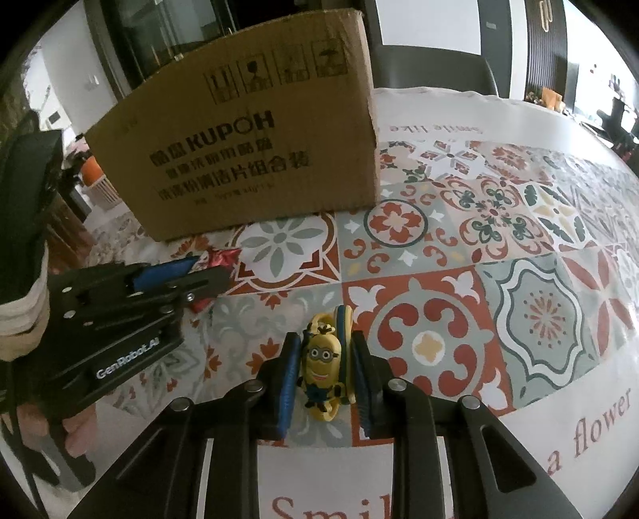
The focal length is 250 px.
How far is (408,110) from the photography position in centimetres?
32.1

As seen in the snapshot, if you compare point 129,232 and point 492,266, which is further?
point 129,232

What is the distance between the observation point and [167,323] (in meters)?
0.088

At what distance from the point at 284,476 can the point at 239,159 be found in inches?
7.82

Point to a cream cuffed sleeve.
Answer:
[24,315]

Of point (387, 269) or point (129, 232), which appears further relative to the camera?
point (129, 232)

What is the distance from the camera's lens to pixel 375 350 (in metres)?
0.130

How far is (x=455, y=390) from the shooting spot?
0.353 feet

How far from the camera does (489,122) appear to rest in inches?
11.05

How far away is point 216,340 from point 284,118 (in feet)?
0.492

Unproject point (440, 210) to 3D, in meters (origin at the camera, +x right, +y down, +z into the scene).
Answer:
(0.096, -0.053, 0.181)

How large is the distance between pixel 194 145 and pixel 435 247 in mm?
185

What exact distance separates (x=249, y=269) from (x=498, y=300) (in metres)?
0.177

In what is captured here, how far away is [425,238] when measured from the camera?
0.167 meters

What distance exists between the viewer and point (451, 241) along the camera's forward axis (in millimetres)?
162

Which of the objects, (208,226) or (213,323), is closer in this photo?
(213,323)

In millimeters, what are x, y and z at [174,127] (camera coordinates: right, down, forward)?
(-102, -100, 123)

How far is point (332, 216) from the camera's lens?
196 millimetres
